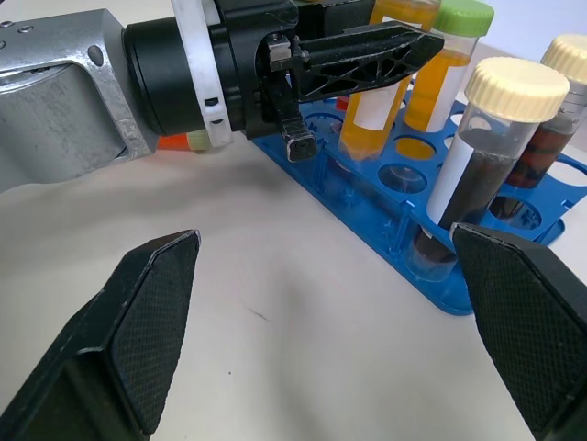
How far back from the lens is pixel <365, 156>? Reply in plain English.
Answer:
23.2 cm, roughly.
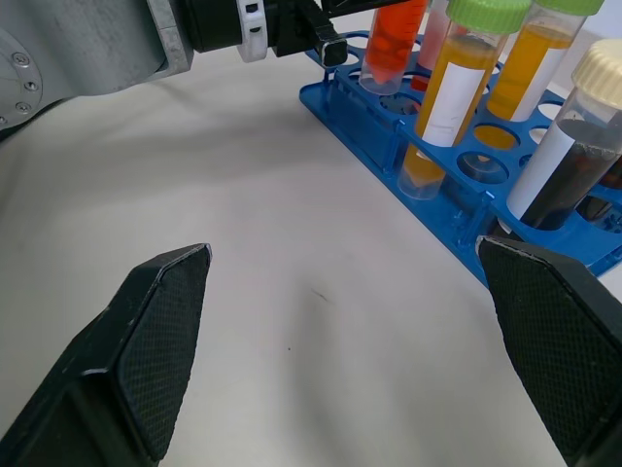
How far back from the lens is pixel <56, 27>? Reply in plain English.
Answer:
14.1 cm, roughly.
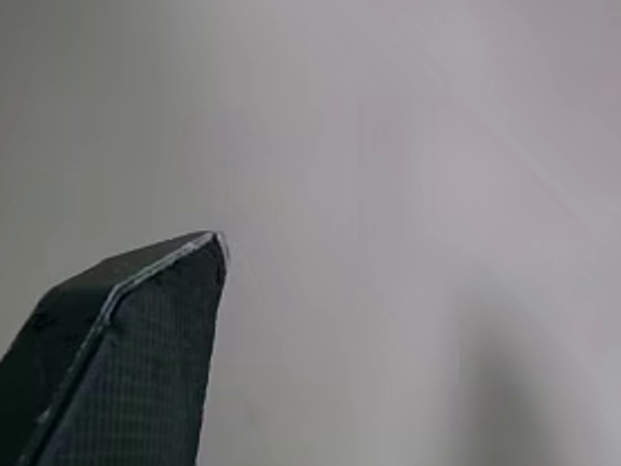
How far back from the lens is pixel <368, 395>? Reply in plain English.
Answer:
17.3 cm, roughly.
